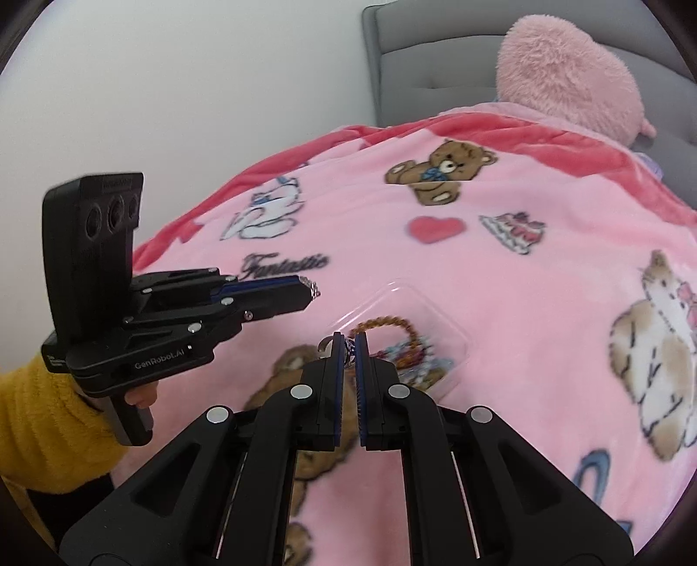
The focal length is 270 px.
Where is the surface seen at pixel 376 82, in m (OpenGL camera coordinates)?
(0.130, 0.841, -0.946)

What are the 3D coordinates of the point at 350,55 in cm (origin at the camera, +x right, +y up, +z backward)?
(1.7, 93.7, -85.4)

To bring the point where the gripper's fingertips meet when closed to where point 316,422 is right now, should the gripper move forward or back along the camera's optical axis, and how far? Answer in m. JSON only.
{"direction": "back", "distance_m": 0.060}

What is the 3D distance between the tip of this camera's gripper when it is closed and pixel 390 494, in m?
0.132

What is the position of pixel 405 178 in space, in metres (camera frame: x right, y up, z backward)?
(0.117, 0.193, -0.501)

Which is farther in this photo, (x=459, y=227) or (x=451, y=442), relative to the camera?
(x=459, y=227)

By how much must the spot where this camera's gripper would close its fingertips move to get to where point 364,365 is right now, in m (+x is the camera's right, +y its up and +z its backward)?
(0.005, 0.004, 0.037)

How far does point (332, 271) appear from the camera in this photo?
0.355m

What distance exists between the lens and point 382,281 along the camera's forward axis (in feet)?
1.035

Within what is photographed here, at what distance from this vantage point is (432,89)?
0.739 m

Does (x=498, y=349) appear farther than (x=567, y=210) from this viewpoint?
No

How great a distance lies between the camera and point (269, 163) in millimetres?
719

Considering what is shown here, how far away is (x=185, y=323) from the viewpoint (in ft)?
0.367

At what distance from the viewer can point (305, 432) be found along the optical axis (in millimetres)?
66

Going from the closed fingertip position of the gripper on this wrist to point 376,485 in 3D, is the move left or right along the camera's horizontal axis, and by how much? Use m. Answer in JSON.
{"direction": "right", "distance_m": 0.021}

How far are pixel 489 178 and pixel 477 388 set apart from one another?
14.31 inches

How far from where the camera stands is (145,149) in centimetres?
61.5

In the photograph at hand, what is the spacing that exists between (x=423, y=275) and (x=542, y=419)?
205 millimetres

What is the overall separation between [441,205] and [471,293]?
19.0 cm

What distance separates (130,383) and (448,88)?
100.3 centimetres

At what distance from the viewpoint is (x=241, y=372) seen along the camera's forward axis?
278mm

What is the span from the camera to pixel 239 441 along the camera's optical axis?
0.203 ft

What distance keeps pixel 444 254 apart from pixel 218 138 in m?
0.835

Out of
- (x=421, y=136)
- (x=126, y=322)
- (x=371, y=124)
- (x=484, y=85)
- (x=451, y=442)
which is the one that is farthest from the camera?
(x=371, y=124)

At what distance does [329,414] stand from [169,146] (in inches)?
37.38

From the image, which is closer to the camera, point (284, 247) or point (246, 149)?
point (284, 247)

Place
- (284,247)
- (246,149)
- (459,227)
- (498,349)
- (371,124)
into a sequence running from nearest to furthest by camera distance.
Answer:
(498,349), (459,227), (284,247), (246,149), (371,124)
